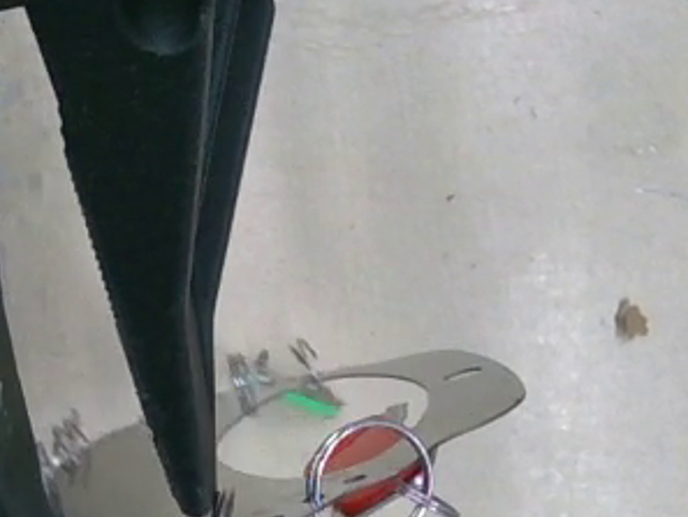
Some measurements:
What's the range from the camera to the surface at 114,437? Measure in mm. Return JSON. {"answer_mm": 378}
How far is the surface at 367,309 from where the picture was taken? Measure in mm. Return JSON. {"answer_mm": 403}
What depth does the camera see the surface at 656,307 at? Measure in mm. Return JSON. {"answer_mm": 426}
Tell me how far it is between the surface at 225,309 and the surface at 367,309. Measure in mm. Return JSON. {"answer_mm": 56}
Please give distance of the surface at 656,307 from the surface at 114,437. Measure in mm. Return JSON. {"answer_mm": 224}
Next, the distance between the surface at 432,165 and the surface at 494,355. Measure in mm. Return JSON. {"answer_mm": 79}
From this vantage point, how far off is the surface at 93,323? Measure in mm. Return JSON. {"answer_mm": 383}
